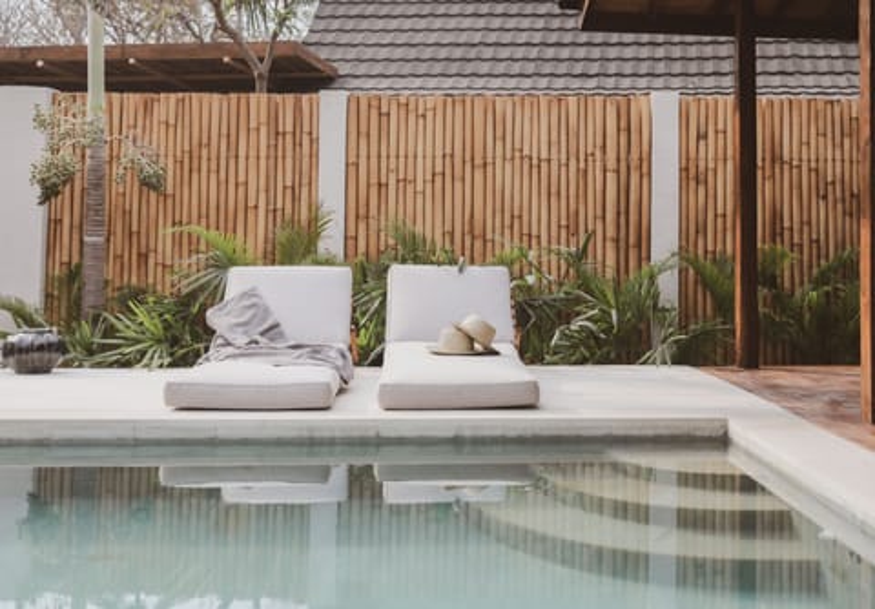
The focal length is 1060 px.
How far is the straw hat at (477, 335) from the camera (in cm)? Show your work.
Edges: (465, 317), (493, 351)
True size ≈ 24.9 cm
Size in the image = sqrt((493 - 465)^2 + (351 - 317)^2) = 44 px
Depth = focal length * true size / size in the image = 1060 * 24.9 / 44 = 599.9 cm
